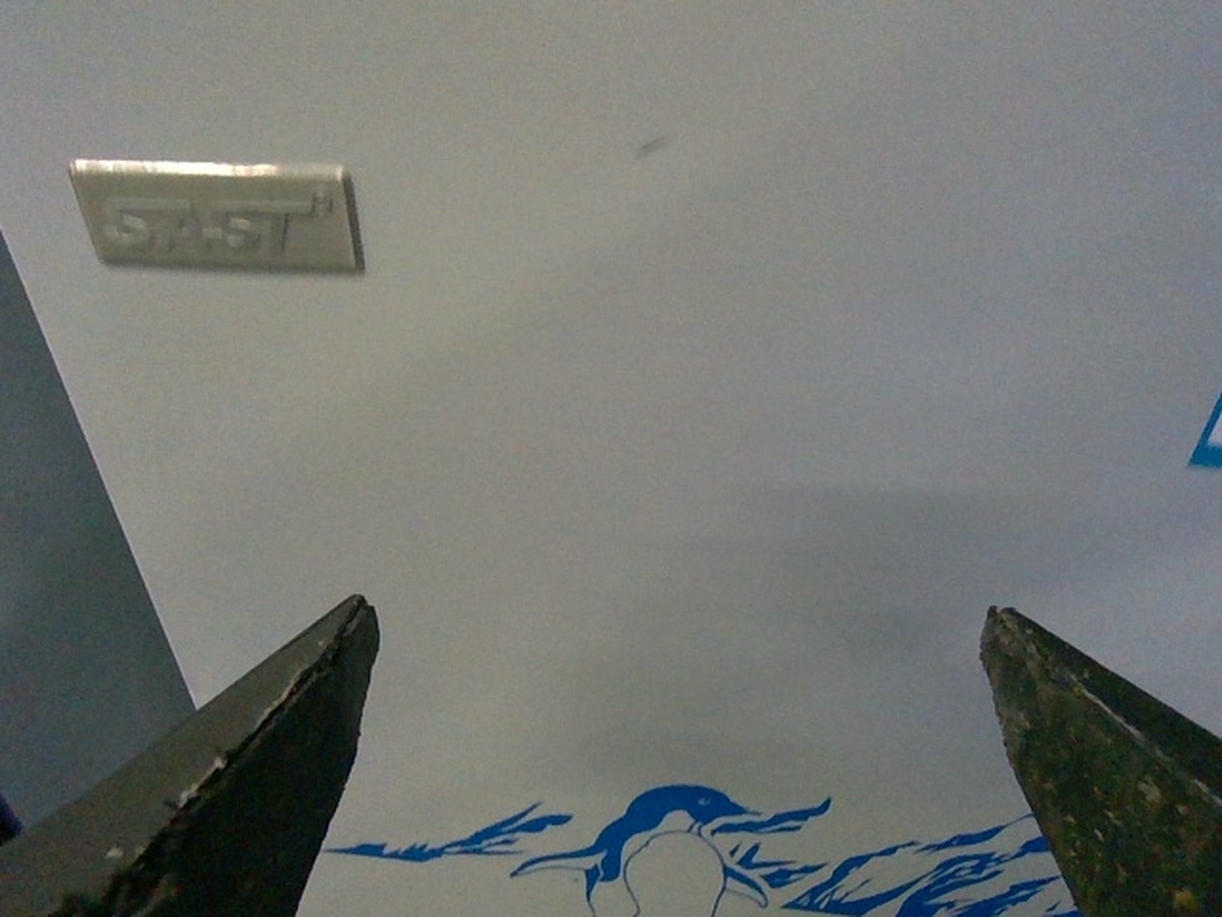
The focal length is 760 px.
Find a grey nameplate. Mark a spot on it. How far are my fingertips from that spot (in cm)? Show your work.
Where the fingertips would meet: at (677, 629), depth ≈ 10.2 cm
Grey nameplate: at (216, 214), depth ≈ 18.7 cm
Forward = object depth - fingertip depth = 18.7 - 10.2 = 8.5 cm
Right of the fingertips ≈ -10.7 cm
Down from the fingertips ≈ -8.4 cm
Total distance = √(forward² + right² + down²) = √(8.5² + (-10.7)² + (-8.4)²) = 16.0 cm
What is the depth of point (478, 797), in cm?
29.2
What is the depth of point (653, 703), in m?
0.255
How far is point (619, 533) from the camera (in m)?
0.222
